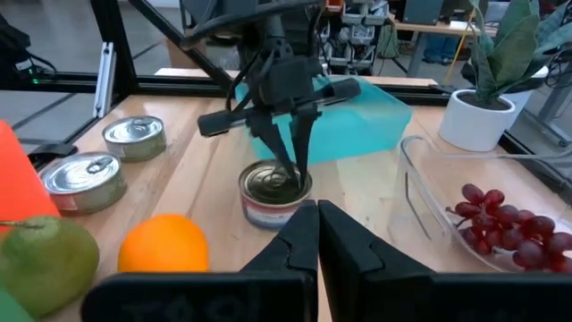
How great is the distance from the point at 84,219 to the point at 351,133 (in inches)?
14.14

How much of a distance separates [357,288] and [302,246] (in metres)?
0.01

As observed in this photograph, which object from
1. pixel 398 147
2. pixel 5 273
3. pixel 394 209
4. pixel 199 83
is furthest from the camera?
pixel 199 83

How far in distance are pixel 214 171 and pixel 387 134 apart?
270 mm

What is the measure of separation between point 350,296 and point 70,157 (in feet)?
1.40

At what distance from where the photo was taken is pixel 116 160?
37.4 centimetres

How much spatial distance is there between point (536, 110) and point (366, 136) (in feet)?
9.97

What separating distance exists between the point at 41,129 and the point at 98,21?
2.08 meters

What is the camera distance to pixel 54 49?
3.02 meters

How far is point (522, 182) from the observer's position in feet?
1.37

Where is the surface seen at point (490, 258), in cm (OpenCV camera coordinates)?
(20.6, 9.6, 29.2)

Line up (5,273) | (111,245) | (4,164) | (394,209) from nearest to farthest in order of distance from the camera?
1. (5,273)
2. (4,164)
3. (111,245)
4. (394,209)

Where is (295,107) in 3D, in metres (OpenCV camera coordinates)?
(0.008, -0.057, 0.298)

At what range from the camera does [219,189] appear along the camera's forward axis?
1.256ft

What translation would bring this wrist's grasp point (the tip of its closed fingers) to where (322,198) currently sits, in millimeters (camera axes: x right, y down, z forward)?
(34, 27, 268)

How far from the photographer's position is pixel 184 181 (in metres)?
0.39

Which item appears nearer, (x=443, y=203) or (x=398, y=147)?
(x=443, y=203)

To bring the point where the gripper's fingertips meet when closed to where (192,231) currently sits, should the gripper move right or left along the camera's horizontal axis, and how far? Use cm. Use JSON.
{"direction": "left", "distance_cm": 9.4}

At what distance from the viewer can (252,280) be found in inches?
1.36

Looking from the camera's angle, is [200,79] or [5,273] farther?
[200,79]

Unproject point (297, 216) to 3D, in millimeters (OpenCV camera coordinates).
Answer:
(3, 16, 89)

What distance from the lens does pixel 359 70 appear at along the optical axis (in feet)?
7.18

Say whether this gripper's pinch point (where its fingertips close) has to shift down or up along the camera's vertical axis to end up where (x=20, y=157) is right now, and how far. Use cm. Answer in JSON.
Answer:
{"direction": "up", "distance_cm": 2.3}

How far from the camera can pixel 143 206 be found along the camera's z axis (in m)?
0.35

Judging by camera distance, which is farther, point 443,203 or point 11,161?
point 443,203

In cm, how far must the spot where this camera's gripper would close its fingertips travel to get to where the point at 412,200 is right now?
20.4

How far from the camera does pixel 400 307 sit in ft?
0.14
